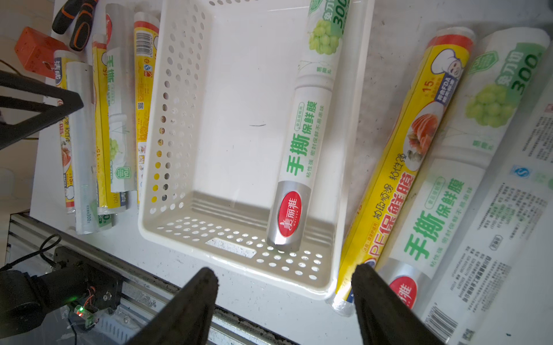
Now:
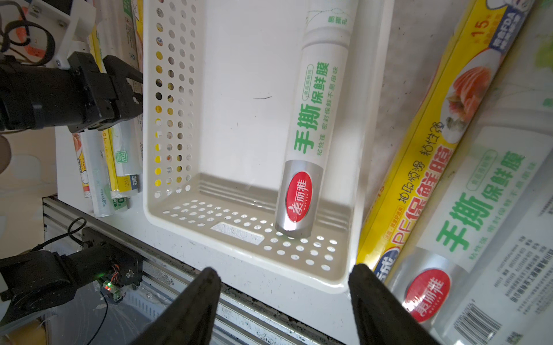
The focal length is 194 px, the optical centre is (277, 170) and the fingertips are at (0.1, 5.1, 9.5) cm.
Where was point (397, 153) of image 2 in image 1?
[372, 177]
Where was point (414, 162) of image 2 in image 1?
[384, 184]
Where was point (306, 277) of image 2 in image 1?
[296, 286]
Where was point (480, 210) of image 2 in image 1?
[435, 225]
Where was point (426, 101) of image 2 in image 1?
[392, 136]
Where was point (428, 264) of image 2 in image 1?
[399, 272]
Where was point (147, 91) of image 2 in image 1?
[153, 114]
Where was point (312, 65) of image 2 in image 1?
[303, 103]
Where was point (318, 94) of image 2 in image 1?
[308, 126]
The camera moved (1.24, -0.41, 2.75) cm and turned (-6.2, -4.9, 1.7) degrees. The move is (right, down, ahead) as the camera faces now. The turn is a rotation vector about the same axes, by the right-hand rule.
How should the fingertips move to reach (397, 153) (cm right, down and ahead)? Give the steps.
Match in image 1: (372, 177)
Lens distortion: small
With the camera's turn undone = (372, 177) rotated by (6.2, 4.9, -1.7) degrees = (394, 153)
Parallax in x = 394 - 397 = -3 px, too small to triangulate
Depth by eye ~ 18.8 cm
Right of the camera = (x - centre x) * depth / focal length = (397 - 277) * 18.8 / 194 = 11.6 cm
Down from the camera = (y - centre y) * depth / focal length = (153 - 170) * 18.8 / 194 = -1.6 cm
From the fingertips = (right, down, depth) - fingertips = (11.6, -1.6, 18.8) - (0.1, 5.1, 9.5) = (11.5, -6.7, 9.3) cm
Would closing now pinch that exact spot? no
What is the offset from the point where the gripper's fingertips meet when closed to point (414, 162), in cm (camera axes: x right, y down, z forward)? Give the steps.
Match in image 1: (384, 184)
Lens distortion: small
With the camera's turn undone = (384, 184) rotated by (6.2, 4.9, -1.7) degrees = (407, 160)
Parallax in x = 407 - 414 = -7 px, too small to triangulate
Depth by eye ~ 17.0 cm
Right of the camera = (x - centre x) * depth / focal length = (414 - 277) * 17.0 / 194 = 12.0 cm
Down from the camera = (y - centre y) * depth / focal length = (162 - 170) * 17.0 / 194 = -0.7 cm
From the fingertips = (right, down, depth) - fingertips = (12.0, -0.7, 17.0) - (0.1, 5.1, 9.5) = (11.9, -5.8, 7.5) cm
Would closing now pinch that exact spot? no
